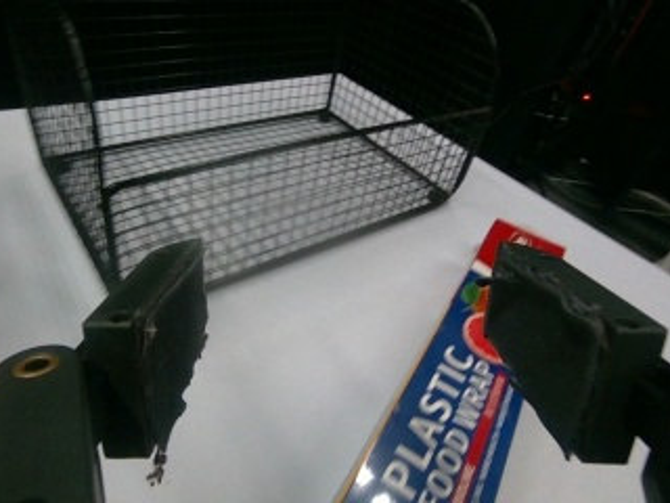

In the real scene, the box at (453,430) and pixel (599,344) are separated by 15.1cm, point to point.
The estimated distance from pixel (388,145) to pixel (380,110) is 9.7cm.
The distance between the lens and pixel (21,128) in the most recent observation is 41.2cm.
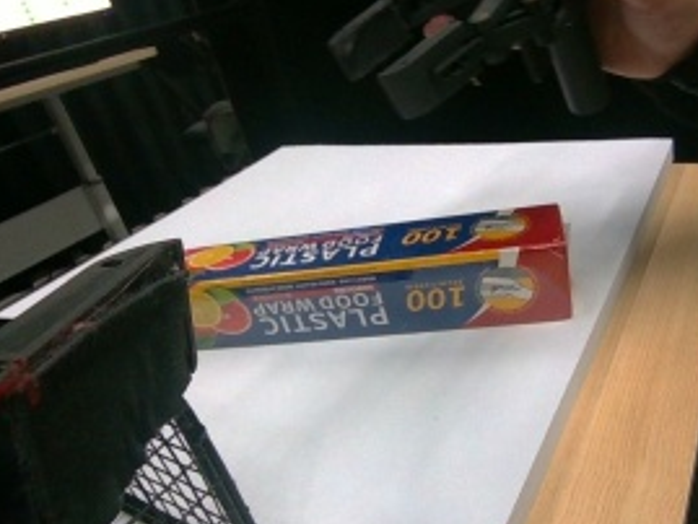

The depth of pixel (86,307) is 7.2cm.
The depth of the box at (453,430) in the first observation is 20.6cm.
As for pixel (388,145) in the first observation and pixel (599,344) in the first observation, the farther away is pixel (388,145) in the first observation.
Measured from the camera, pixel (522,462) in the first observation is 26.2cm away.
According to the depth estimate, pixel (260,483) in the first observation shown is 22.2cm from the camera.
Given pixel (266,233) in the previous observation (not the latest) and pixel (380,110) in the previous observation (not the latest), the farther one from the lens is pixel (380,110) in the previous observation (not the latest).
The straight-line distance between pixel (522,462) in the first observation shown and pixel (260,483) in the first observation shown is 14.7cm.
